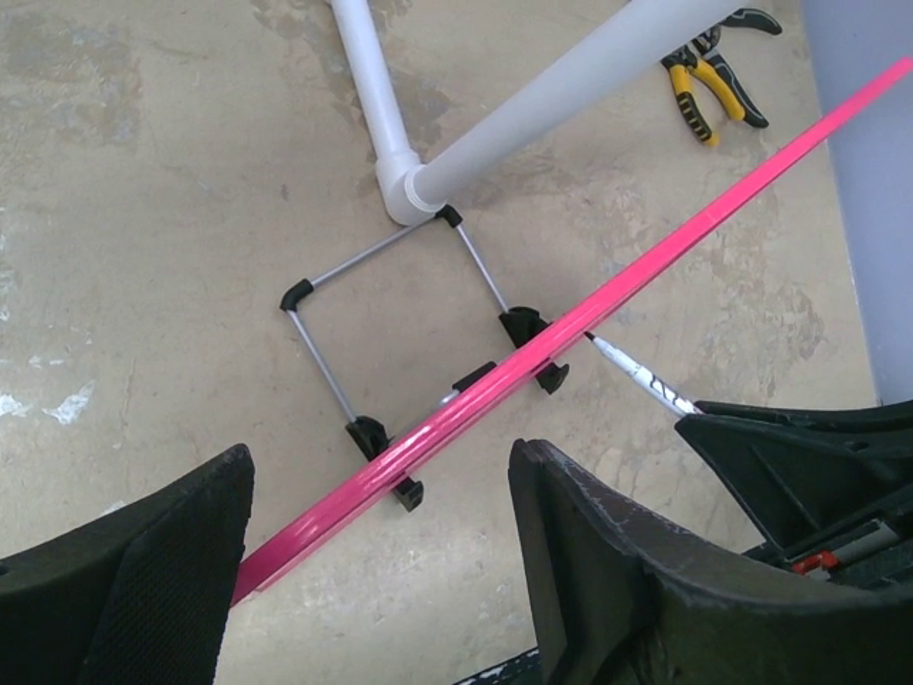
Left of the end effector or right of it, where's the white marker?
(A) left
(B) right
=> B
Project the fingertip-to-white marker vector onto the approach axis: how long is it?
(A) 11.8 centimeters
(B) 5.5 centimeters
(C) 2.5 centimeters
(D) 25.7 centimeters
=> A
